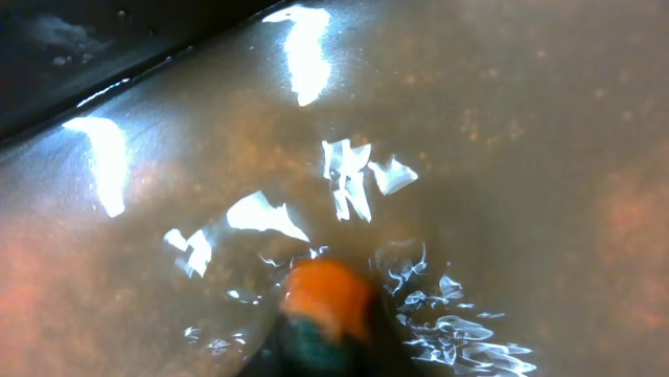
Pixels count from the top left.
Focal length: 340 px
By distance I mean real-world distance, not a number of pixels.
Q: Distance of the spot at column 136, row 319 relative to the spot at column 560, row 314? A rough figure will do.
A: About 5 inches.
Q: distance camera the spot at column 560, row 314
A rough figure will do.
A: About 4 inches.
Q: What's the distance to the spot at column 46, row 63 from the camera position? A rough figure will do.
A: About 3 inches.
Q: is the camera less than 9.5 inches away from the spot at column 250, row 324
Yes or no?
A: Yes.
